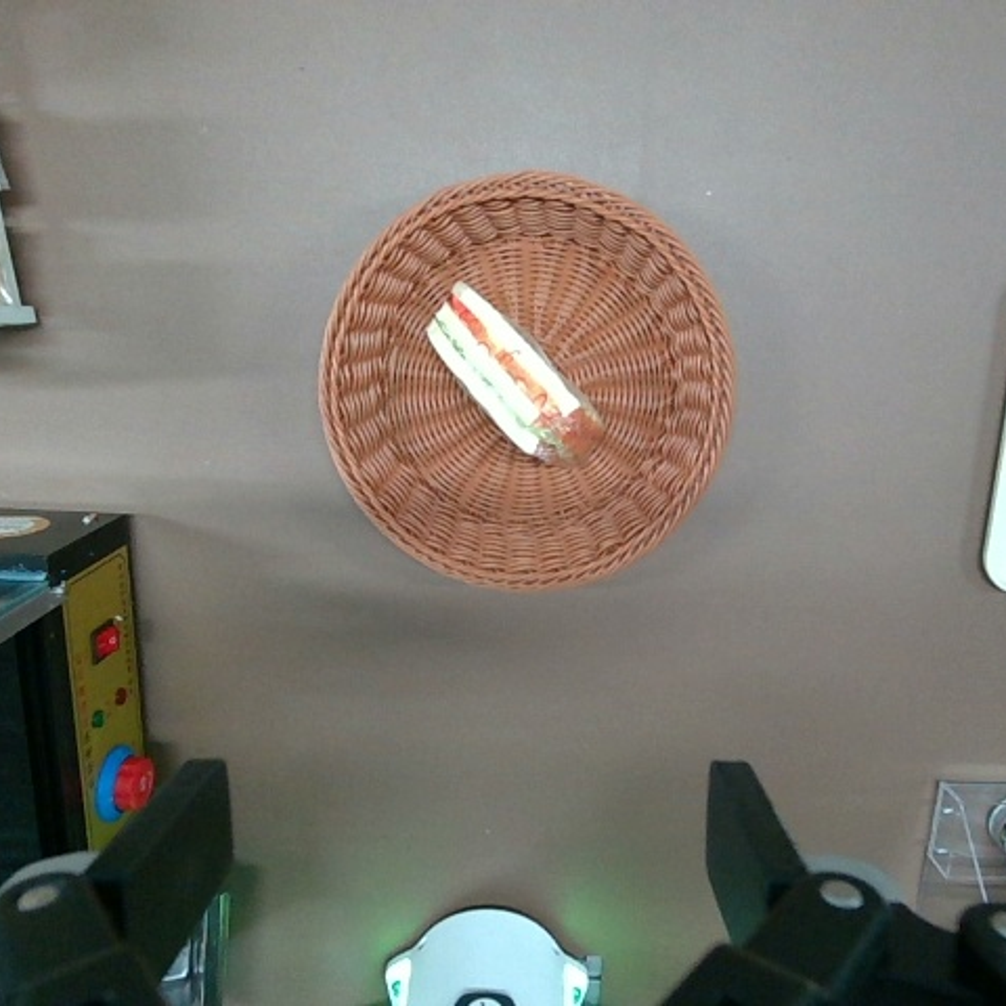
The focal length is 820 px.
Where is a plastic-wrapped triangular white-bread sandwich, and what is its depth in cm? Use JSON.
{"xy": [537, 407], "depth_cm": 51.0}
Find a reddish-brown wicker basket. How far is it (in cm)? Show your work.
Location: (594, 277)
Edge pixels: (526, 172), (526, 587)
Size in the image = 587 - 172 = 415 px
Actual size ~ 29.2 cm
Depth = focal length * actual size / size in the image = 820 * 29.2 / 415 = 57.7 cm
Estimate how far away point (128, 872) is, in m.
0.113
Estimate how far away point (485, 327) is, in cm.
55.3
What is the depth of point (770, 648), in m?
0.686
